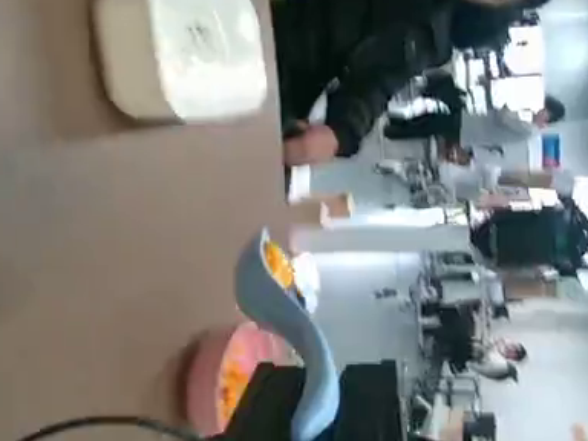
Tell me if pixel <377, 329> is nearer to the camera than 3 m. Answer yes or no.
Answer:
no
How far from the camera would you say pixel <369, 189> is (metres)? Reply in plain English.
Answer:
The depth is 5.02 m.
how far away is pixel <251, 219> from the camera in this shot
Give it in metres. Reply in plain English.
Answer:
Pixel <251, 219> sits about 0.76 m away.
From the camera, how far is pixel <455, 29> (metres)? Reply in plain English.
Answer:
Depth: 1.33 m.
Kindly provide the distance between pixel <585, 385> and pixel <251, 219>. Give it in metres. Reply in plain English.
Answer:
Just about 7.77 m.
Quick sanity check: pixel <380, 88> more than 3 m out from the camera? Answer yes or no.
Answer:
no
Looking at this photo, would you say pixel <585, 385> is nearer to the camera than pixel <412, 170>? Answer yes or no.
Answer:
no
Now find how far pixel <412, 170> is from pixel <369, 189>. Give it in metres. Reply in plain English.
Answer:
Estimated: 2.44 m.
